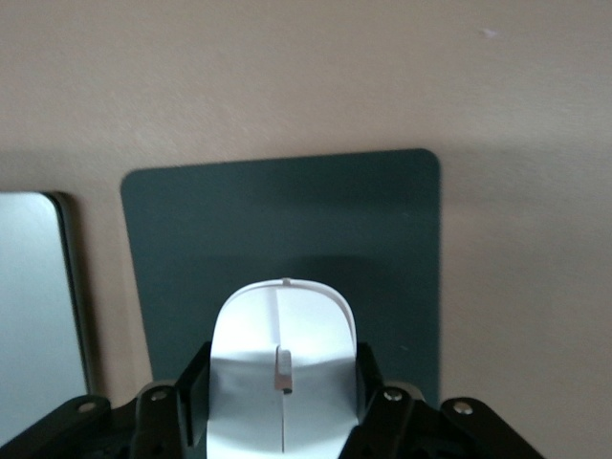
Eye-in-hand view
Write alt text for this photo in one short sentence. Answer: A white computer mouse sits between black gripper fingers, over a dark mouse pad on a beige surface.
Say the depth of the white mouse seen at x=281, y=354. Use inches. Answer: 5.5
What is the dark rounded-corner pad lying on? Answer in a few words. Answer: A plain beige surface
Estimate the distance between the camera and the point at x=502, y=304. Use inches. Answer: 7.9
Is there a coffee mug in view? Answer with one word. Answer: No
